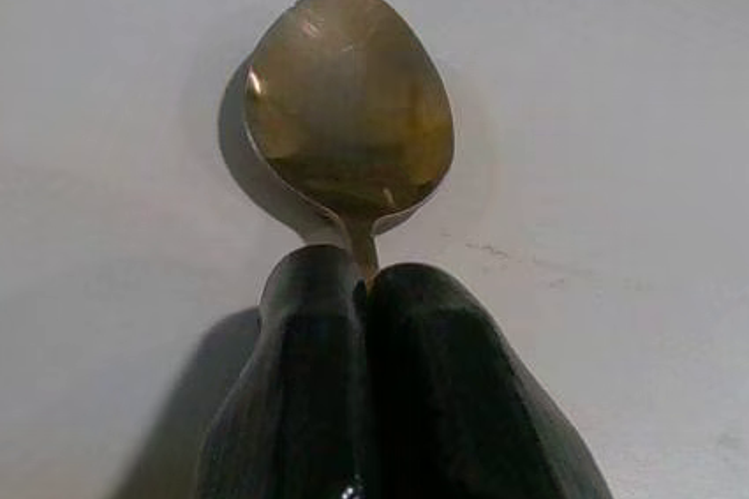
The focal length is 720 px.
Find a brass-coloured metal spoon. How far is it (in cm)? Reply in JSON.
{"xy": [349, 120], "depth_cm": 12.3}
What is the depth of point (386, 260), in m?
0.12
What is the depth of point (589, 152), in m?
0.14
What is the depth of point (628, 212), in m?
0.13
